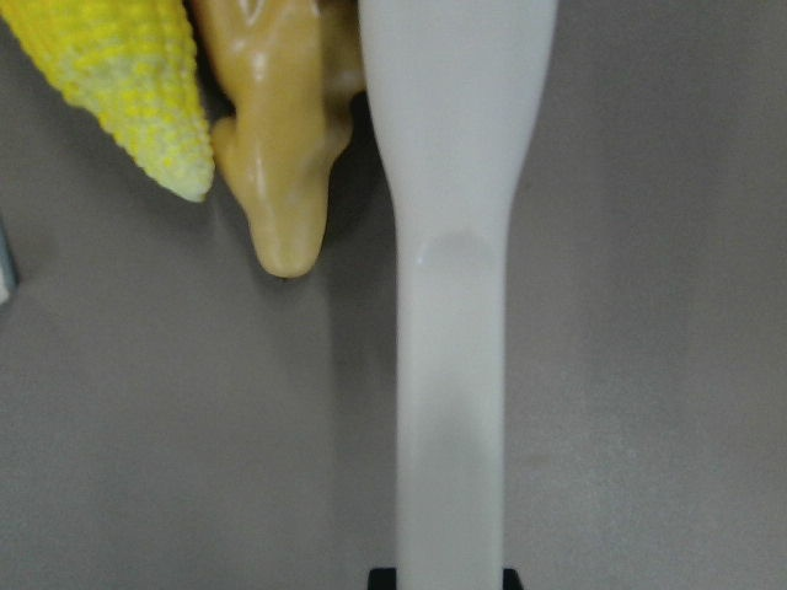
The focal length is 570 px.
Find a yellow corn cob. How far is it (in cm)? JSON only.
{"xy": [118, 55], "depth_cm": 13.7}
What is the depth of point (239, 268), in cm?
18.6
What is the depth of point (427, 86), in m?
0.104
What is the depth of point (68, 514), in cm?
21.5
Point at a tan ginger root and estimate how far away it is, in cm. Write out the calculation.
Position in the image: (285, 55)
Endpoints: (212, 141), (351, 129)
Size in pixels = √((351 - 212)² + (141 - 129)²) = 140 px
Real size ≈ 3.8 cm
Depth = focal length × real size / size in pixels = 570 × 3.8 / 140 = 15.5 cm
